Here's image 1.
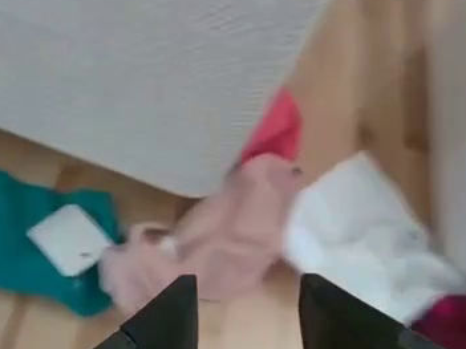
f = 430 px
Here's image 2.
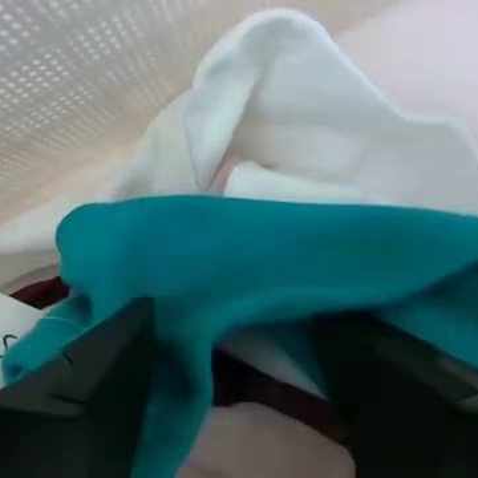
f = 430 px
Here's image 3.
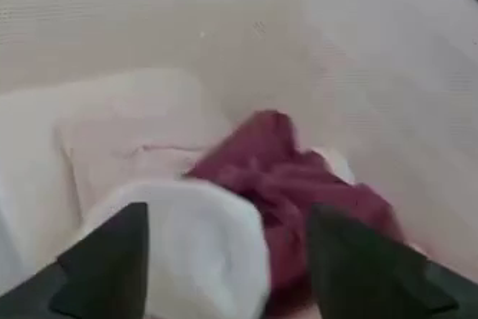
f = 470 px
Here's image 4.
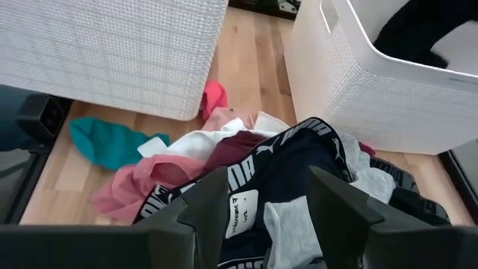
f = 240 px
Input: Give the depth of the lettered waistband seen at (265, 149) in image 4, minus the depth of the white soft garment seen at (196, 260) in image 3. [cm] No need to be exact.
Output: 5 centimetres
